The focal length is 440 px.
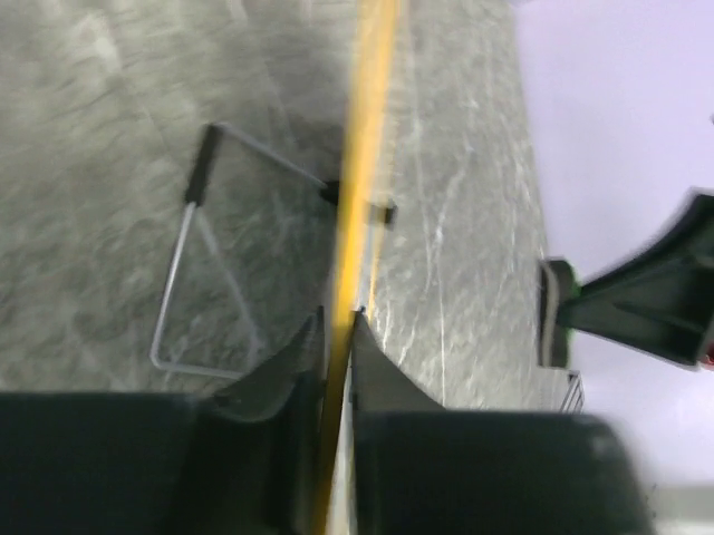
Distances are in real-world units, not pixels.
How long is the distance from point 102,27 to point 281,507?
0.259 metres

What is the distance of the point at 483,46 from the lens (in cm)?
59.5

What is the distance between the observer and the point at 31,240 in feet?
0.653

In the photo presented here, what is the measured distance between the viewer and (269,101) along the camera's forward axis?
30.8 centimetres

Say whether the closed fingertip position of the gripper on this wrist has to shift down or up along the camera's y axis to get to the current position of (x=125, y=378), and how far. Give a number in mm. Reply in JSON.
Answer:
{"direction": "down", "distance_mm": 39}

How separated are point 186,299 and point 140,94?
0.385ft

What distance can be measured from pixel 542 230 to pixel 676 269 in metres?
0.529

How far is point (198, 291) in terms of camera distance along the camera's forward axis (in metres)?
0.262

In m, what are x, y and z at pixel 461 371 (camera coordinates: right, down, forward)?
(0.125, 0.119, 0.513)

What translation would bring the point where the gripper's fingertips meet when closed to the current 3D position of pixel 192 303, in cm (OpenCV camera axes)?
(-9.1, 0.2, 10.9)

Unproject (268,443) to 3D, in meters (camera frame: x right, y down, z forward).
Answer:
(-0.009, 0.018, 0.046)

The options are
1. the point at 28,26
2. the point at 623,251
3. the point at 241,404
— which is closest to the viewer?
the point at 241,404

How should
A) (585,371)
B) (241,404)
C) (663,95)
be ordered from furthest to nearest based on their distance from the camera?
(585,371) → (663,95) → (241,404)

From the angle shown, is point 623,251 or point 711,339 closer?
point 711,339

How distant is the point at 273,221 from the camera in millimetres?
308

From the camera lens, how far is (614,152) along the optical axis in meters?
0.704

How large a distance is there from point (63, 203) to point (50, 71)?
63 mm

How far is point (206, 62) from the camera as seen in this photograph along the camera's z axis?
0.271 metres

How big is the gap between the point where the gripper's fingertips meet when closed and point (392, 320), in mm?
266

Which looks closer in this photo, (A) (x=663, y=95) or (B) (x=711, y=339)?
(B) (x=711, y=339)

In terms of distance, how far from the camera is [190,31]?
263mm

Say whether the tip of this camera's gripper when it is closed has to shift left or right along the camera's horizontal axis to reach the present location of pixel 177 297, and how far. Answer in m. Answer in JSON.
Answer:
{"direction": "left", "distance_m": 0.097}

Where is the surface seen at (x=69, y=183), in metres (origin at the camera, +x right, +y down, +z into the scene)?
(-0.140, -0.043, 0.211)

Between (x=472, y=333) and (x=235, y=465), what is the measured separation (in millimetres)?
520

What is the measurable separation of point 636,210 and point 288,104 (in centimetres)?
65.0

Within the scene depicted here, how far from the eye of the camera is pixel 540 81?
0.732m
